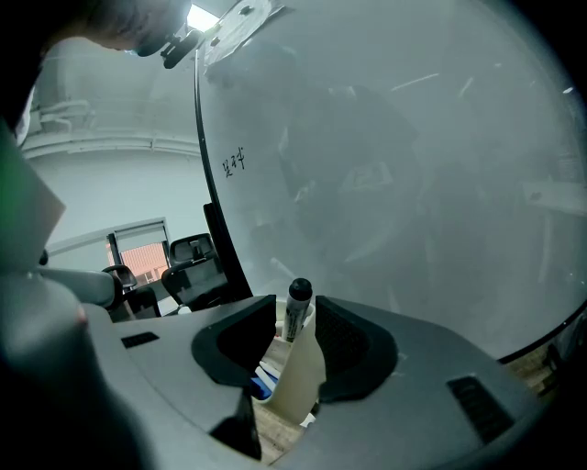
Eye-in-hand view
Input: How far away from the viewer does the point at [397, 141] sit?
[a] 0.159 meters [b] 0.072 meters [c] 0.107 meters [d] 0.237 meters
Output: [b] 0.072 meters
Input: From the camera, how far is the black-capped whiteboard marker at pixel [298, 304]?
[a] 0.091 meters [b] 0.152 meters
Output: [a] 0.091 meters
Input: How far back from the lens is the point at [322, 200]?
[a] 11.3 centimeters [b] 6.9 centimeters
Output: [a] 11.3 centimeters
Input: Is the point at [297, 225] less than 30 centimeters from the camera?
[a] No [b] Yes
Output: [b] Yes
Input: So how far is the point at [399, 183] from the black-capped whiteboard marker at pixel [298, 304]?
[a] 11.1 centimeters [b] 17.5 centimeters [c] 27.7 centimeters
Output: [a] 11.1 centimeters
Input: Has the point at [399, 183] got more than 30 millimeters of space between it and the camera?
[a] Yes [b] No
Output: [a] Yes
